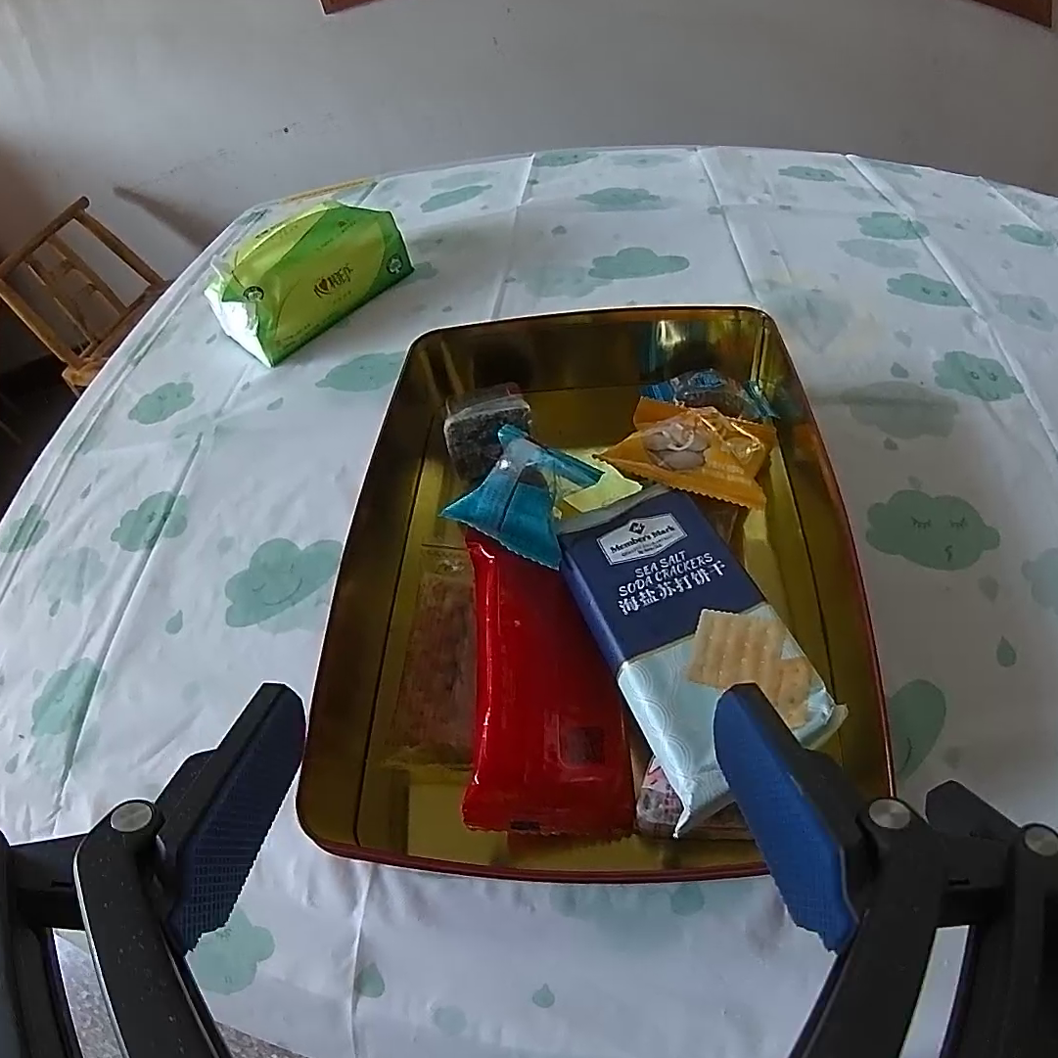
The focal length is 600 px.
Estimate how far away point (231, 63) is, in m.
0.948
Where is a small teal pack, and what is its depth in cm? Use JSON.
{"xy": [523, 501], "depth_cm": 20.5}
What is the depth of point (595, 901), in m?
0.170
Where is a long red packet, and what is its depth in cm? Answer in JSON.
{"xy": [532, 677], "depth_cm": 18.9}
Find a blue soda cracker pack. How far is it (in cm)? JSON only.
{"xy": [669, 589], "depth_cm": 18.8}
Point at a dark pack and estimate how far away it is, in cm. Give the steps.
Position in the image: (483, 423)
Edges: (447, 452), (528, 404)
Apparent size = √((528 - 447)² + (452 - 404)²) = 94 px
Physical size ≈ 3.8 cm
Depth = focal length · physical size / apparent size = 600 · 3.8 / 94 = 24.3 cm
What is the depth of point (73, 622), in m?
0.285
